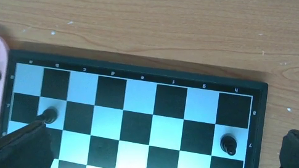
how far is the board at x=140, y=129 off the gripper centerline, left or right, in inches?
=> With respect to the gripper tips, the lateral displacement of the board at x=140, y=129 is 1.1 inches to the left.
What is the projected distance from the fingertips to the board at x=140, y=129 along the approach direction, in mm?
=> Counting only the direction the gripper points, the board at x=140, y=129 is ahead of the jaw tips by 118 millimeters.
